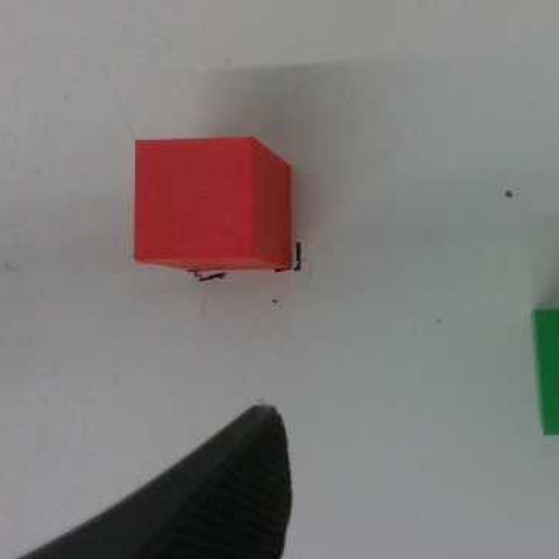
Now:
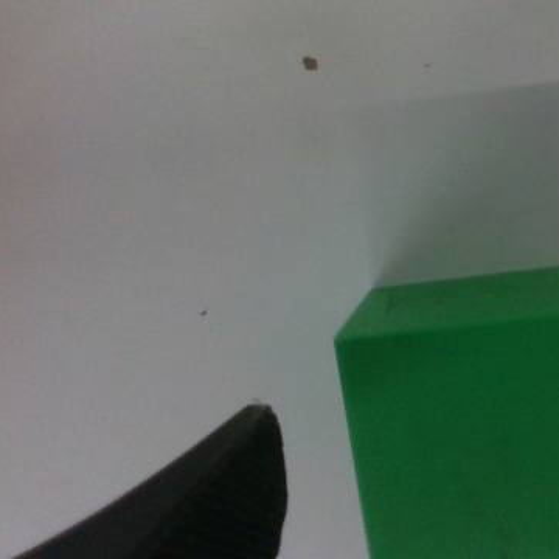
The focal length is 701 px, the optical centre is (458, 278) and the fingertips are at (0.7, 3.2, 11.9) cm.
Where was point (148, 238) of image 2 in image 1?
[414, 279]
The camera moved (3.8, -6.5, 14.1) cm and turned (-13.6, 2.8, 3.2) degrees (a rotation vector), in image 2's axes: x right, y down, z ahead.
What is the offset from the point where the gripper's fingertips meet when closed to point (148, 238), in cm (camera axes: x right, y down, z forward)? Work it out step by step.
In image 1: (414, 279)
Lens distortion: small
With the camera's turn undone = (414, 279) rotated by (13.6, -2.8, -3.2) degrees = (373, 113)
Parallax in x = 373 - 148 = 225 px
Pixels from centre = 373 - 458 = -85 px
Depth = (focal length · move right - pixels from centre · move ahead) / parallax = (701 · 3.8 - (-85) · 14.1) / 225 = (2663.8 - (-1198.5)) / 225 = 3862.3 / 225 = 17.2 cm
Right of the camera = (x - centre x) · depth / focal length = (148 - 458) · 17.2 / 701 = -7.6 cm
Down from the camera = (y - centre y) · depth / focal length = (238 - 278) · 17.2 / 701 = -1.0 cm
Offset = (right, down, depth) - fingertips = (-7.6, -1.0, 17.2) - (0.7, 3.2, 11.9) = (-8.3, -4.2, 5.3) cm
Is that point where the fingertips would close? no
